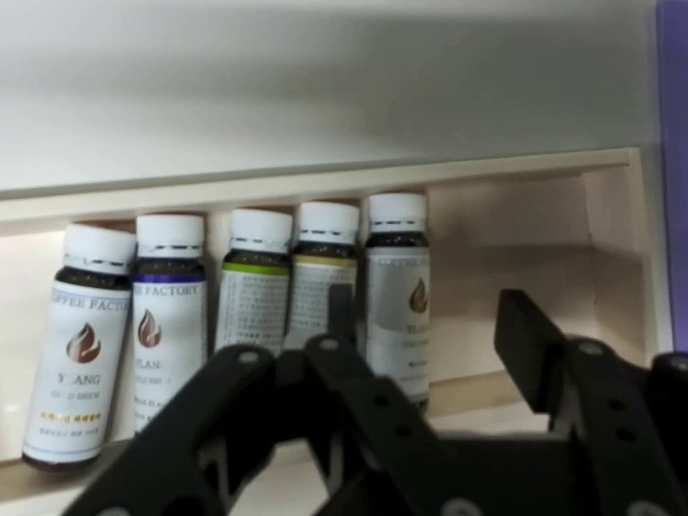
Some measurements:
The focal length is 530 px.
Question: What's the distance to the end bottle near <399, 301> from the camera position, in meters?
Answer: 0.194 m

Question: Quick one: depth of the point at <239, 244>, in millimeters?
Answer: 188 mm

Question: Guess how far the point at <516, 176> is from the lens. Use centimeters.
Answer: 21.6 cm

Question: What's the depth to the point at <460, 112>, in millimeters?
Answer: 216 mm

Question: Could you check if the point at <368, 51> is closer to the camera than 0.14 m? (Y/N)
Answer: N

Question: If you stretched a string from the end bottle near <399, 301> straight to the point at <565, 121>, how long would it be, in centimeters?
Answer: 11.1 cm

